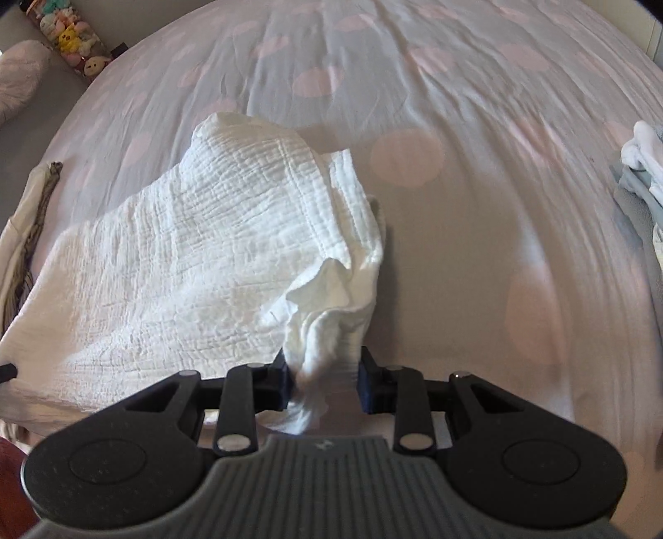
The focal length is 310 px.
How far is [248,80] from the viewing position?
38.6 cm

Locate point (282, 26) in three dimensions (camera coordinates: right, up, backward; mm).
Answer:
(-82, 483, -447)

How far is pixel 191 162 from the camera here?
237 mm

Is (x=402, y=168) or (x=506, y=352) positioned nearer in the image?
(x=506, y=352)

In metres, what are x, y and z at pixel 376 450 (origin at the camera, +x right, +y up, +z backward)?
(0.010, -0.034, -0.054)

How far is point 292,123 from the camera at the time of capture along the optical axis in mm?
321

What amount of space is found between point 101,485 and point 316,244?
0.182m

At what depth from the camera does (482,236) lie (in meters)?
0.221

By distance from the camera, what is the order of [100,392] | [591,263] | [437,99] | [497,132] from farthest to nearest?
[437,99], [497,132], [100,392], [591,263]

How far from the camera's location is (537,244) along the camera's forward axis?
0.204 meters

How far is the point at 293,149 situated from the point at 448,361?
0.614 ft

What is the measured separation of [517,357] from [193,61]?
2.345 feet

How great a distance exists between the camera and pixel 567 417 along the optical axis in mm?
156

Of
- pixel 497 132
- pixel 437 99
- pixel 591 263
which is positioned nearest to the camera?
pixel 591 263

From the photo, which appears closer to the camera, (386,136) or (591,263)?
(591,263)

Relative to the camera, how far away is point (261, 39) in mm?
442

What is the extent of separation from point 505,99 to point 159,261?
1.338 ft

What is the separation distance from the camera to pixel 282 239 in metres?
0.217

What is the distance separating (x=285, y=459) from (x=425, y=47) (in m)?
0.473

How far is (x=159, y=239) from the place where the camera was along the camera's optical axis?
272mm

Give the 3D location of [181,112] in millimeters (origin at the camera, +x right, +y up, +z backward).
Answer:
(-227, 261, -401)

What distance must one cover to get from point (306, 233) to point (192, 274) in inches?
4.26
